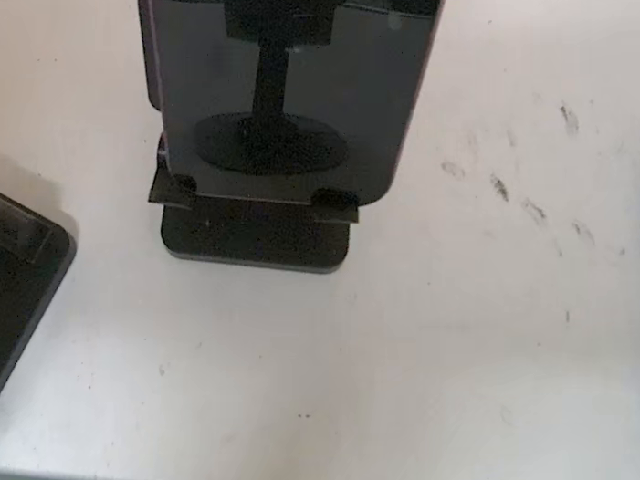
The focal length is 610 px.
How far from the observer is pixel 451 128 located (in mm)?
258

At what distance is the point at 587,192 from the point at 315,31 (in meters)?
0.140

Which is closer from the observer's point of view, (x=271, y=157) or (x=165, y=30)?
(x=165, y=30)

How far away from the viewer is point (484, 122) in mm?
260

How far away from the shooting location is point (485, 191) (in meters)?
0.252

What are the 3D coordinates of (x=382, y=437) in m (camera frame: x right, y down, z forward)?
(0.019, 0.065, 0.224)

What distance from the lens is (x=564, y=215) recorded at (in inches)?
9.95

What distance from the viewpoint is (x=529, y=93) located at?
0.265 m

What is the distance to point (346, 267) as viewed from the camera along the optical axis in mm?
238

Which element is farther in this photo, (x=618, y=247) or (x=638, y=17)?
(x=638, y=17)

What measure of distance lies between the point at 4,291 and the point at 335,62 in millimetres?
145

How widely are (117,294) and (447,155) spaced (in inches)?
5.36

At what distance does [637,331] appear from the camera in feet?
0.799

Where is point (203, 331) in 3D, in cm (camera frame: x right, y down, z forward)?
(-4.4, 3.2, 22.6)

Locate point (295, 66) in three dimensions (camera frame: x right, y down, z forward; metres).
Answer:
(-0.008, -0.043, 0.166)

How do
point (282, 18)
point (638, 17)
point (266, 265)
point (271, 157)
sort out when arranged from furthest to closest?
point (638, 17) > point (266, 265) > point (271, 157) > point (282, 18)

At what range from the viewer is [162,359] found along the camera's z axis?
221 millimetres

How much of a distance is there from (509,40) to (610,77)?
38mm

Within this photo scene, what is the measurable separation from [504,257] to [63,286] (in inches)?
6.48

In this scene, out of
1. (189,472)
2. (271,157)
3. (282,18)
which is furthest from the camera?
(189,472)

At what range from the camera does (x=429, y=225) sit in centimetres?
24.6

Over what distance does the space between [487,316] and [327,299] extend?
0.056 meters

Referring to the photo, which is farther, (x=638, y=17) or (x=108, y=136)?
(x=638, y=17)
